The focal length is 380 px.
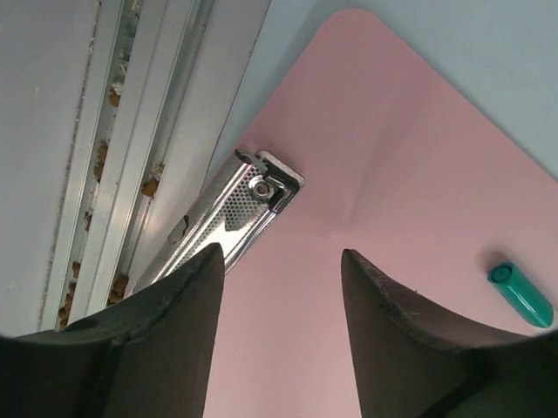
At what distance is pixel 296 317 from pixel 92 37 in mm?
170

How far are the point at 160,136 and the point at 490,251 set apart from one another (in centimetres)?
15.4

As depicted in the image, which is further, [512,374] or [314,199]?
[314,199]

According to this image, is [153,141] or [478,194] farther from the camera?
[153,141]

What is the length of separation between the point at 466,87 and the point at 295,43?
6.2 centimetres

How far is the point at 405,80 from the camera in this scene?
13.0 centimetres

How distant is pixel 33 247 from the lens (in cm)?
22.1

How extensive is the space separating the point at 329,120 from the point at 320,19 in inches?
1.35

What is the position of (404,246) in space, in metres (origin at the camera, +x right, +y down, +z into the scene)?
(0.054, 0.016, 0.158)

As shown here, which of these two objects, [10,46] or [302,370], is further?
[302,370]

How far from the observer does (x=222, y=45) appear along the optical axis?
0.149m

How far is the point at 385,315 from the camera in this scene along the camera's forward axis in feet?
0.264

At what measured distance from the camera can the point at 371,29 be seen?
125 mm

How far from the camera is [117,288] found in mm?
218

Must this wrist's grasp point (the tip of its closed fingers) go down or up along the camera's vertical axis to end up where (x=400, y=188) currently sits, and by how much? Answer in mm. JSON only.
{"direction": "up", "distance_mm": 26}

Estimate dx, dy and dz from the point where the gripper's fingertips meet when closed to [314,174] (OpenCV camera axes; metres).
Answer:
(0.014, -0.032, 0.000)

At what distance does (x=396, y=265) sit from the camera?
163mm

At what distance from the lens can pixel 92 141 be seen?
0.211 meters

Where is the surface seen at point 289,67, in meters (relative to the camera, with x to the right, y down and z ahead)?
(0.004, -0.051, 0.135)

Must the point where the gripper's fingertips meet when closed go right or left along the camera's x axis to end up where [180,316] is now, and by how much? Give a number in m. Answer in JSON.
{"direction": "left", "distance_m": 0.023}

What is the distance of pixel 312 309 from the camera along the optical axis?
0.585 ft

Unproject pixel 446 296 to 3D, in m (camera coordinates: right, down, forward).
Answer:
(0.076, 0.040, 0.168)

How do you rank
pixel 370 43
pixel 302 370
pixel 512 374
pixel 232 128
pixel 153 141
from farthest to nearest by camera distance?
1. pixel 302 370
2. pixel 153 141
3. pixel 232 128
4. pixel 370 43
5. pixel 512 374

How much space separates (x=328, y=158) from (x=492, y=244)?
0.256 feet

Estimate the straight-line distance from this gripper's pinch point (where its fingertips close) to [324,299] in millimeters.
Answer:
41

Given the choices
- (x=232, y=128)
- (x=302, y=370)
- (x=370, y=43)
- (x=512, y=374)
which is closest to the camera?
(x=512, y=374)

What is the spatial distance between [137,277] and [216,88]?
11.6 centimetres
